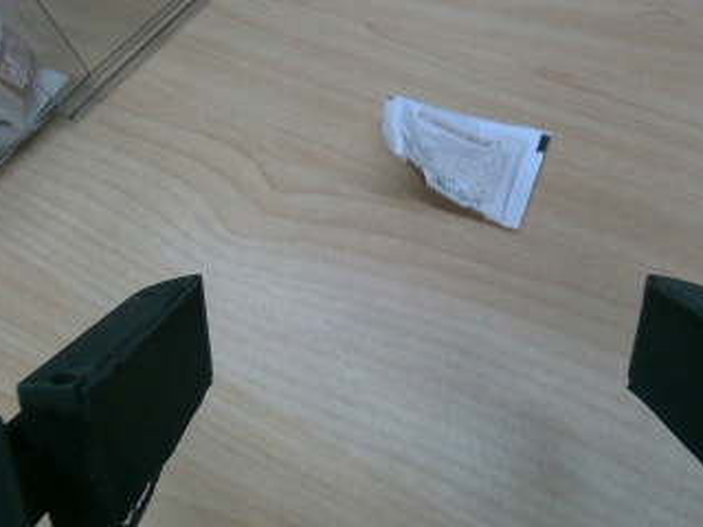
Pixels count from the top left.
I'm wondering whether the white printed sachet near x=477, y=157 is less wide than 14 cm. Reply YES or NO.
YES.
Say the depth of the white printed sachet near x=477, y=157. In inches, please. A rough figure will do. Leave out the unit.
7
